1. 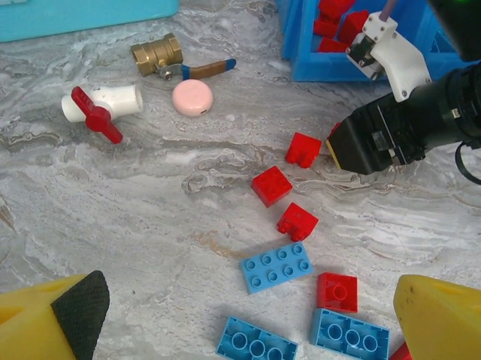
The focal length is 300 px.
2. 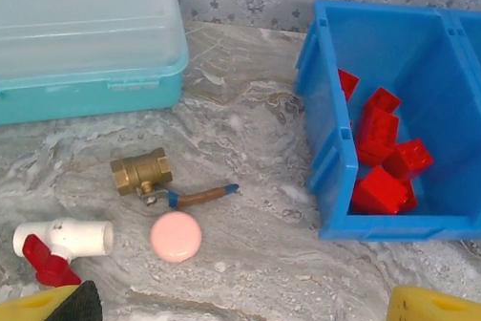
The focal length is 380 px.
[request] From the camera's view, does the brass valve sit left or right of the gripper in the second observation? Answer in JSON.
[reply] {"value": "left"}
